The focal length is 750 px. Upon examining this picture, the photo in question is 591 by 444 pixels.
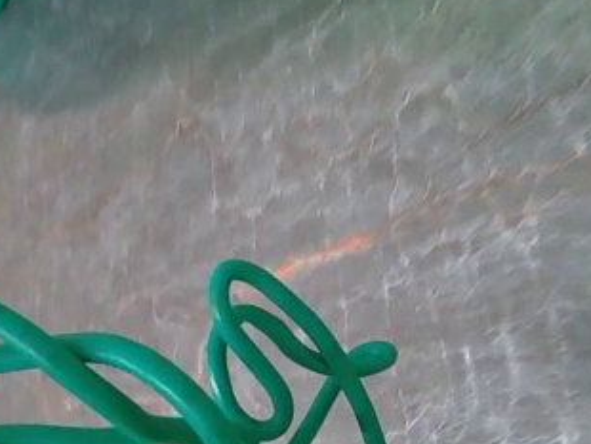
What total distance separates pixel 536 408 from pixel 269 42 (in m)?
0.18

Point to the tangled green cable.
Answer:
(115,368)

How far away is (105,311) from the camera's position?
0.37 metres

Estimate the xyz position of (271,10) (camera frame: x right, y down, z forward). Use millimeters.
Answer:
(-10, -86, 308)

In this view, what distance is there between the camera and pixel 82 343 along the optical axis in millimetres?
84

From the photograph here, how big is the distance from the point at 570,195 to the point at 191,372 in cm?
17.2

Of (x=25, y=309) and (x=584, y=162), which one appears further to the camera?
(x=25, y=309)

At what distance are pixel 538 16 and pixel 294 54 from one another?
0.340 ft

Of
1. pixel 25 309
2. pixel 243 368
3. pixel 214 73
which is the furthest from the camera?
pixel 25 309

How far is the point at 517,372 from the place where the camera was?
19.9cm

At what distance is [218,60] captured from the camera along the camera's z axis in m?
0.33

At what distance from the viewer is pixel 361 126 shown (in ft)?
0.85

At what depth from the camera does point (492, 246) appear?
212 millimetres

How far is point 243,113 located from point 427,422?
0.15m

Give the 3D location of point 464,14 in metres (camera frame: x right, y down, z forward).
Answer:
(0.052, -0.064, 0.234)

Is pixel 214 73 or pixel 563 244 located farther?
pixel 214 73

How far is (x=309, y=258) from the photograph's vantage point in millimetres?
266

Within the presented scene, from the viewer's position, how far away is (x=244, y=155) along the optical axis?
30.4 cm
